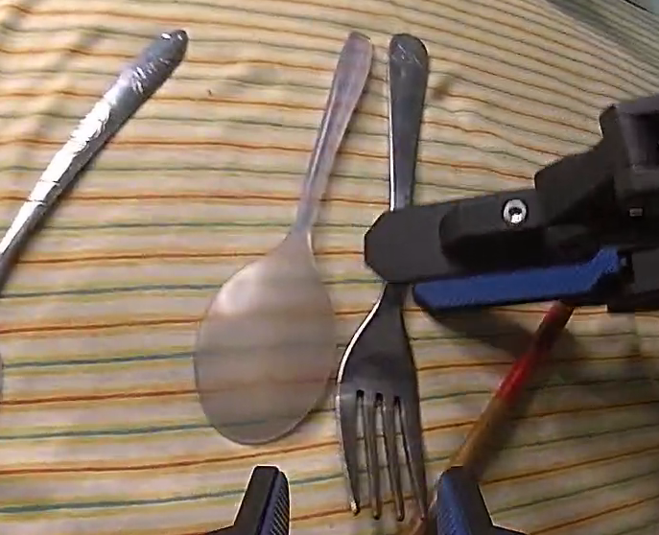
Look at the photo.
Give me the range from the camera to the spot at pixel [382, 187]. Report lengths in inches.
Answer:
7.5in
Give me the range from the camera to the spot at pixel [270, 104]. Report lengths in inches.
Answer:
7.5in
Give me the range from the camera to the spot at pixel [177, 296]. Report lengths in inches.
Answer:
6.0in
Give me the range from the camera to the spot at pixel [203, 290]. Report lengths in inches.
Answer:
6.1in
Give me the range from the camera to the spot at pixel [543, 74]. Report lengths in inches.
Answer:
10.1in
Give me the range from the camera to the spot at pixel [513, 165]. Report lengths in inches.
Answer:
8.6in
